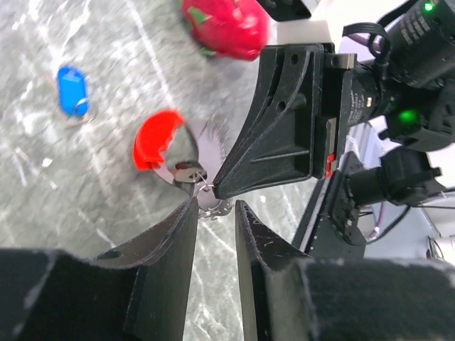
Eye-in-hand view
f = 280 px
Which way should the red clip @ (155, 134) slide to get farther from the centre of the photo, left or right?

left

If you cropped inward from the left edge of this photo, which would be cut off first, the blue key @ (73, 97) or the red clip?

the blue key

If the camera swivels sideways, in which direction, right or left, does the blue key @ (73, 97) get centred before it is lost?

left

